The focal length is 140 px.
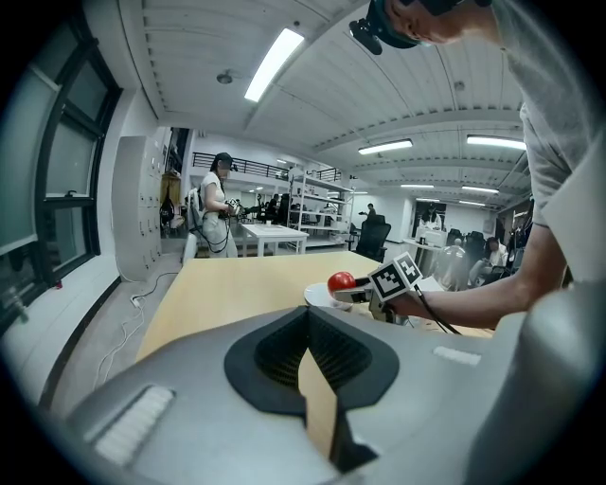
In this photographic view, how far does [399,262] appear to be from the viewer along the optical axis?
9.20 inches

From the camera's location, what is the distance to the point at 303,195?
3.169 meters

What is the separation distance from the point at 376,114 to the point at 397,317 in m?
2.947

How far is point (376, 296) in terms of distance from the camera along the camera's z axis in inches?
10.21

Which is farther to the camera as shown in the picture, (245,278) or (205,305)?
(245,278)

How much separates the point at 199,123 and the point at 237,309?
3.583 meters

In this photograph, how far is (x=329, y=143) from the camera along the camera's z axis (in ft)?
10.314

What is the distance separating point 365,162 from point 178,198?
5.168 m

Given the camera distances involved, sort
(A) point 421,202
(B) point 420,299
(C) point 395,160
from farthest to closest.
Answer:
(A) point 421,202, (C) point 395,160, (B) point 420,299

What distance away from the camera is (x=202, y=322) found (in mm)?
247

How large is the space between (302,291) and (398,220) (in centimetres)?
570.1

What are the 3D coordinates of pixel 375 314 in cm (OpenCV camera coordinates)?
(15.1, 16.7, 26.6)

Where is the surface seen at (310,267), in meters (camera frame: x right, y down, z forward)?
(0.024, 0.140, 0.654)

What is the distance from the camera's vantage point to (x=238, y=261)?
2.020 feet

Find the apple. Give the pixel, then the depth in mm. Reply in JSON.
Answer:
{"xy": [342, 280], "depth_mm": 359}

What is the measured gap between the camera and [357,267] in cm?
71.0

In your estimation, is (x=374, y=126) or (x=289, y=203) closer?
(x=374, y=126)

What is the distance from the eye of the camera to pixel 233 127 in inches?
95.01
